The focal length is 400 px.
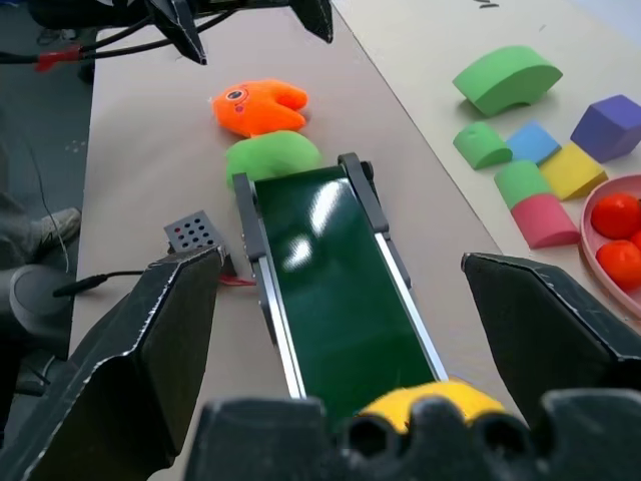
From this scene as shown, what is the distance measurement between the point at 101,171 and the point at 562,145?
0.515m

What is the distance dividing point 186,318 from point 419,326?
0.206m

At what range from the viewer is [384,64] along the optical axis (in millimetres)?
559

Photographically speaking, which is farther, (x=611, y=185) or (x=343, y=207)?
(x=611, y=185)

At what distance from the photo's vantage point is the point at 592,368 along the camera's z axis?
0.060 m

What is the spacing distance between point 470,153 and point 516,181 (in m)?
0.060

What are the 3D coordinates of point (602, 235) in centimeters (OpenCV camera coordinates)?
(26.0, -0.1, 35.9)

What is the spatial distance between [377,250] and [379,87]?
12.33 inches

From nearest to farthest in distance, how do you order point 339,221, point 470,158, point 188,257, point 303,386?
point 188,257
point 303,386
point 339,221
point 470,158

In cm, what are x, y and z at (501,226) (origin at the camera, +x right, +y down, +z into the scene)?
(17.7, -1.0, 37.9)

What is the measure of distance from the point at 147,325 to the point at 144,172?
41.8 cm

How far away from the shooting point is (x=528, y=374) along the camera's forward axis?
0.077 m

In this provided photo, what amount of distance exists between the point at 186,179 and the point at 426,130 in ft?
0.915

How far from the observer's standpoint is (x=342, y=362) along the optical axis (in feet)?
0.795

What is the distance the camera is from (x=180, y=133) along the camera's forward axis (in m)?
0.475

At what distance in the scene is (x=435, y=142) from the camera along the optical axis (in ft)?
1.495

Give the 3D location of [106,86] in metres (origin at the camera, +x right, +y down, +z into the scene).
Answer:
(-0.285, -0.205, 0.540)

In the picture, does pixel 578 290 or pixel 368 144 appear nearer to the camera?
pixel 578 290

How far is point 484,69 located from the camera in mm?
455

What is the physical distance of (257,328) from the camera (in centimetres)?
32.2

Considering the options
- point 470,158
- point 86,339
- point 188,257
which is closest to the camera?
point 86,339

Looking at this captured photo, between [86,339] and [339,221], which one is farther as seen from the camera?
[339,221]

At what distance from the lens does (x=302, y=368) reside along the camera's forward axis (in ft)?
0.791
